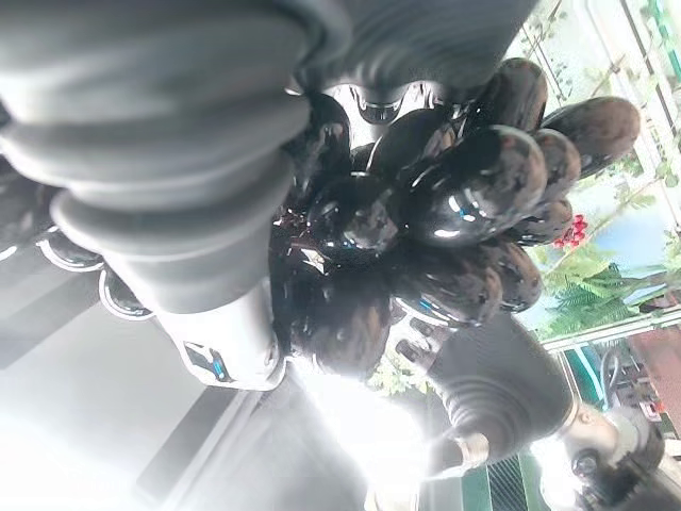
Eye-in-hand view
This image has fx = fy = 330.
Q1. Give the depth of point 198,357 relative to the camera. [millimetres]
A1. 78 mm

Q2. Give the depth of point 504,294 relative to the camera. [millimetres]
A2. 90 mm

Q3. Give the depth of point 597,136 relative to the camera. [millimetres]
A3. 92 mm

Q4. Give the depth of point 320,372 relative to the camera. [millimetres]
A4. 82 mm

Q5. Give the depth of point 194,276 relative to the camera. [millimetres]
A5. 58 mm

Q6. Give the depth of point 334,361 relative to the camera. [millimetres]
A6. 80 mm

